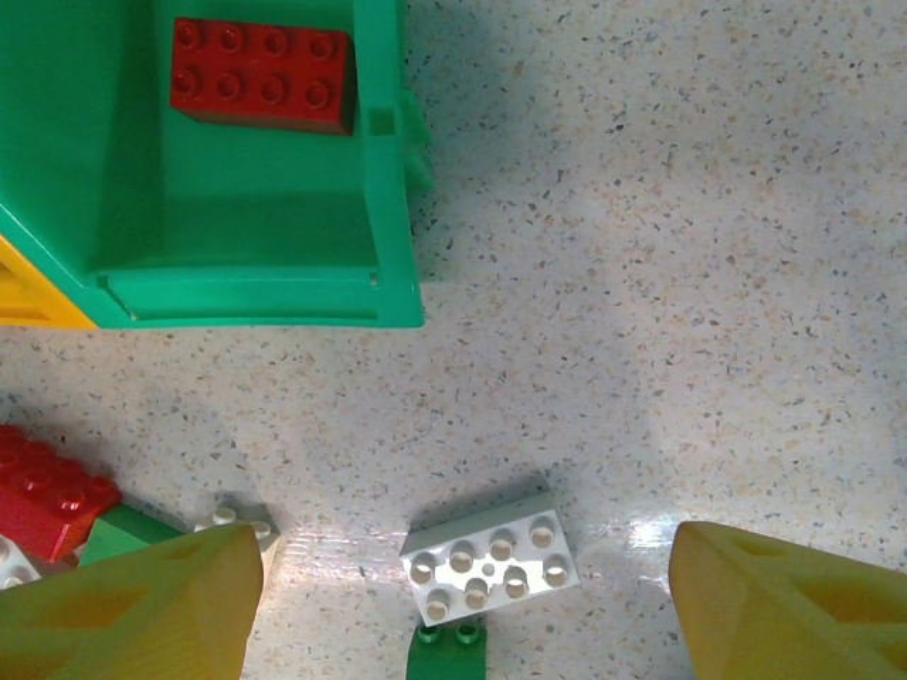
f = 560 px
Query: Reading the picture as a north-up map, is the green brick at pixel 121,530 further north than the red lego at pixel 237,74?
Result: no
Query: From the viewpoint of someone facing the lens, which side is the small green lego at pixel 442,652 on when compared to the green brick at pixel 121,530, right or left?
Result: left
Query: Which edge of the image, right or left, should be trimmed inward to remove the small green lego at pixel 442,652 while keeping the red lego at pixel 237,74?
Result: right
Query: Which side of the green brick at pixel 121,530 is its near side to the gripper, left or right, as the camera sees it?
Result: right
